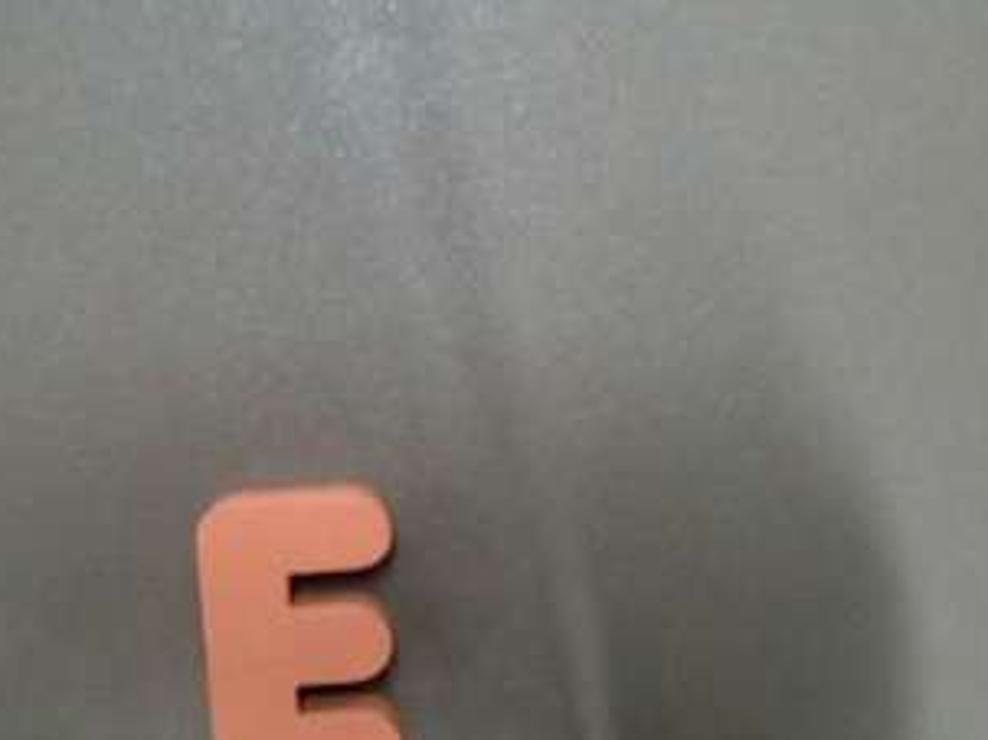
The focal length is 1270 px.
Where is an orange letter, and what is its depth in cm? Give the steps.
Position in the image: (269, 640)
Opposite edges: (206, 645), (392, 634)
Apparent size = √((392 - 206)² + (645 - 634)²) = 186 px
Physical size ≈ 2.0 cm
Distance from the camera = focal length × physical size / apparent size = 1270 × 2.0 / 186 = 13.7 cm
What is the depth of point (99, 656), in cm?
14.2
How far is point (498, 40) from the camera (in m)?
0.135
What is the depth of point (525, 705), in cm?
14.1
